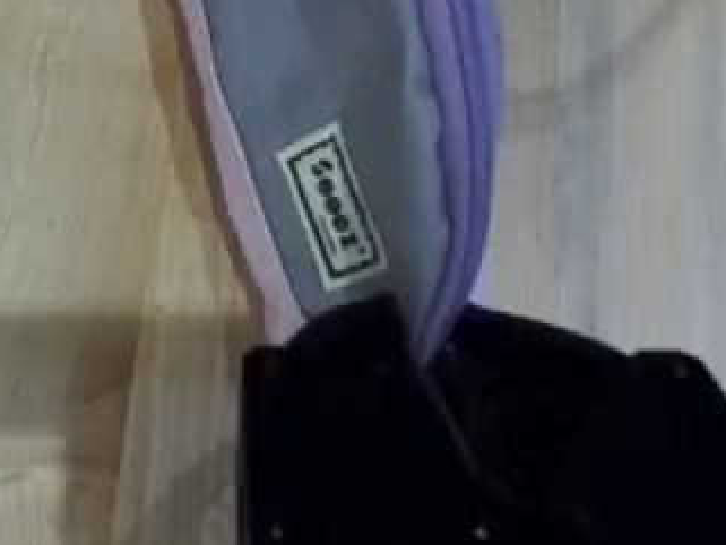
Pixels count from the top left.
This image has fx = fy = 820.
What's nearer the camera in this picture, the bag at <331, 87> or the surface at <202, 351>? the bag at <331, 87>
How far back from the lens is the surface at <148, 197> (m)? 0.250 meters
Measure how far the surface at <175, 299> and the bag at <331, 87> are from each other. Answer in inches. 3.5 inches
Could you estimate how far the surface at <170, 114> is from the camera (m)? 0.257 meters
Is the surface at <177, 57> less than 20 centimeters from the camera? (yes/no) no
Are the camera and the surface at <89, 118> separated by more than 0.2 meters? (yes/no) yes
